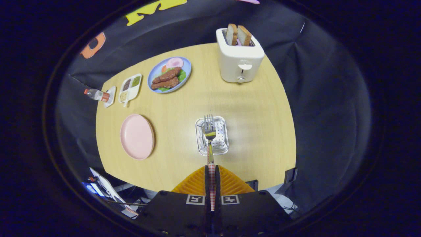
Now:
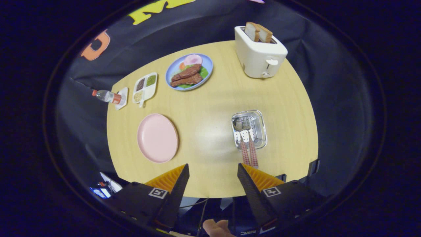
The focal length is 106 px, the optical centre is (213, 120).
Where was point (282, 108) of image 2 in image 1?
[256, 114]
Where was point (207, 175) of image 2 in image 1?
[179, 174]
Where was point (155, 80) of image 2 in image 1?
[139, 81]
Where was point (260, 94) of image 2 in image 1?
[235, 99]
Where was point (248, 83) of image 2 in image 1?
[224, 87]
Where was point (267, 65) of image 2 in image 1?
[241, 69]
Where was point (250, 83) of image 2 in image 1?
[225, 87]
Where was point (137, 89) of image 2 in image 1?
[123, 88]
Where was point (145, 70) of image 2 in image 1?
[132, 71]
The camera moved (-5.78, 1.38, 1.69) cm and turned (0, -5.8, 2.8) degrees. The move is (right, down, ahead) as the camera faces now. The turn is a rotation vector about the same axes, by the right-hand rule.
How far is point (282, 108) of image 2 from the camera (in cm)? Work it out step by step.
Match in image 1: (256, 114)
Lens distortion: too large to triangulate
Depth by eye ≈ 31.3 cm
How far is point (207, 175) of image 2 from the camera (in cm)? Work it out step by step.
Match in image 1: (179, 174)
Lens distortion: too large to triangulate
Depth by eye ≈ 32.8 cm
